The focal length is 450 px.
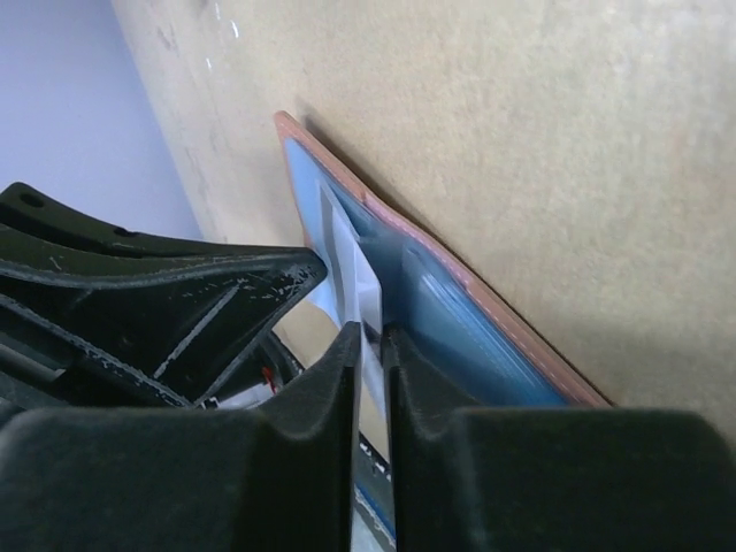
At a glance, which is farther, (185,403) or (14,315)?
(185,403)

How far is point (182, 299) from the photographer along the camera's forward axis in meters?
0.172

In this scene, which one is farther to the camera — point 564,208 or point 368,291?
point 368,291

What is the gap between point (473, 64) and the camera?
86 mm

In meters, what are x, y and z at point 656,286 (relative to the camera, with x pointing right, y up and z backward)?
(0.044, -0.001, -0.071)

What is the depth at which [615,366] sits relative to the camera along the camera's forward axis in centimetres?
8.4

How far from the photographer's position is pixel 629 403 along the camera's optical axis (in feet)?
0.278

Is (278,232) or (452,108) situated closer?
(452,108)

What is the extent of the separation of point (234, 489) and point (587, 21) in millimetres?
73

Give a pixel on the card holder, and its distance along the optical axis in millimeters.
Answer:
[460, 316], 115 millimeters

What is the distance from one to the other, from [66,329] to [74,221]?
4.7 cm

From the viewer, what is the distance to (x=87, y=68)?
0.584 meters

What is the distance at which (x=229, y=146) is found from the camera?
29.1cm

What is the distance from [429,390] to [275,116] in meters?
0.132

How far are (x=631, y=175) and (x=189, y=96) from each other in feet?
1.154

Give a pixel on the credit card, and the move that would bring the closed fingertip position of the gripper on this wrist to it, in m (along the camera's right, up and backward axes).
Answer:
(351, 265), offset (-0.007, 0.022, -0.002)

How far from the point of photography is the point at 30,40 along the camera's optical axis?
548 mm

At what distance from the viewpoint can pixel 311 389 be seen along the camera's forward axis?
8.9 cm

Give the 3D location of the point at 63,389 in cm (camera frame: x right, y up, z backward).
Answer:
(-11.0, -3.8, -15.7)
